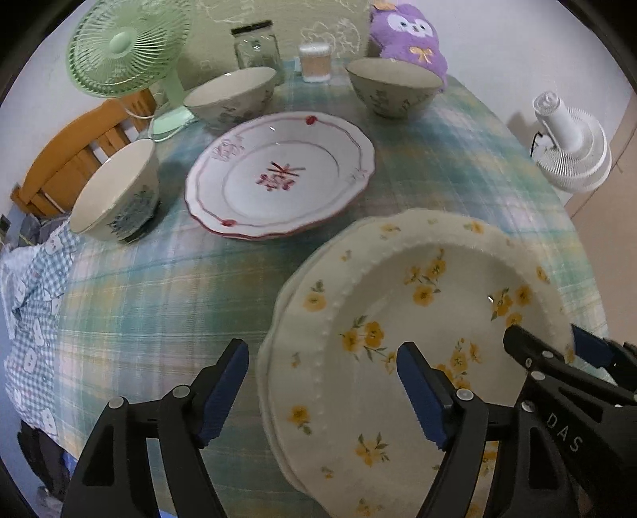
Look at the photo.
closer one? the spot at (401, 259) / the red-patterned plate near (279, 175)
The spot at (401, 259).
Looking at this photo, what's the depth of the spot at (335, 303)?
Estimated at 13.0 cm.
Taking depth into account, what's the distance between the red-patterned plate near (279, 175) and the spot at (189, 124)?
Estimated: 25.5 cm.
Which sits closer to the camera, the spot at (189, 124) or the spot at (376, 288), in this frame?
The spot at (376, 288).
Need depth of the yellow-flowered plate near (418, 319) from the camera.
The camera is 14.7 cm from the yellow-flowered plate near (418, 319).
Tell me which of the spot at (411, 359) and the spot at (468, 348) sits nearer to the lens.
The spot at (411, 359), by the look of it.
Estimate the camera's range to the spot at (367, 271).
13.8 cm from the camera.
